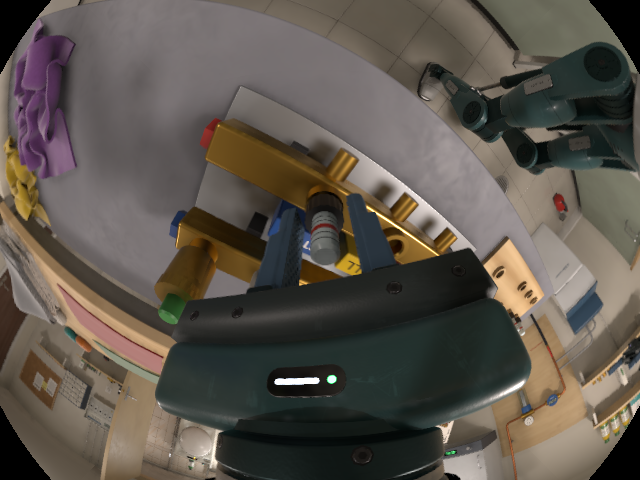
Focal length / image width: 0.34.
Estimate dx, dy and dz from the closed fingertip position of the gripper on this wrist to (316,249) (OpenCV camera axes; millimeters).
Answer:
(-5, 24, -41)

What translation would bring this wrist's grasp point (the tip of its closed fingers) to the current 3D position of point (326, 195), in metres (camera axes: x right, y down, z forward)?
(0.001, -0.011, -0.008)

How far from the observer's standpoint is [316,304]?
6.1cm

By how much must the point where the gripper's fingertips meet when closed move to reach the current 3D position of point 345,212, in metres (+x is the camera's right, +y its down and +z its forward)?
(0.017, -0.003, 0.019)

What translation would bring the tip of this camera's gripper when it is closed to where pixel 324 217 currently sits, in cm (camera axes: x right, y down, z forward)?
(0.0, 0.5, -2.2)

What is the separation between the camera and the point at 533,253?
266 millimetres

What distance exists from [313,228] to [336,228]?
0.044ft

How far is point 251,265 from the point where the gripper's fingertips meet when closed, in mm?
79

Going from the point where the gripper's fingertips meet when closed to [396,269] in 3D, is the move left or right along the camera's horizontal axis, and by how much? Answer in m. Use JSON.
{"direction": "right", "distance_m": 0.020}

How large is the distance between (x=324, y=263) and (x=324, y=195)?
0.05 meters

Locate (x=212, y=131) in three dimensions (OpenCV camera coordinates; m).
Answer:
(-0.079, -0.080, 0.132)

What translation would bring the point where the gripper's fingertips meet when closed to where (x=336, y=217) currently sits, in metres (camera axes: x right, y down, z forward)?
(0.007, 0.005, -0.014)

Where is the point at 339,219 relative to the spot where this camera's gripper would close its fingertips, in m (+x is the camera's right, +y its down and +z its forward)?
(0.009, 0.006, -0.013)

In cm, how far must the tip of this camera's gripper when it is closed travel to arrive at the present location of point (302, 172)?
3.3

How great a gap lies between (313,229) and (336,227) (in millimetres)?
14

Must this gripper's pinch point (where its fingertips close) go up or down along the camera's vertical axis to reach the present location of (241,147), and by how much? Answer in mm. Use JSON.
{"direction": "up", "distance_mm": 47}

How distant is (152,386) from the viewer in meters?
1.50

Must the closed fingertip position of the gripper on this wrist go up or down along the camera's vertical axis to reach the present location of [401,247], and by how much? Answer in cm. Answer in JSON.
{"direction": "down", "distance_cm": 2.5}

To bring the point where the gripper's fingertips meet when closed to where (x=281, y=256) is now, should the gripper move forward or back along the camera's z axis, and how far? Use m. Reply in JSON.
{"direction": "back", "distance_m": 0.044}

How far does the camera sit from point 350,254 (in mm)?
195
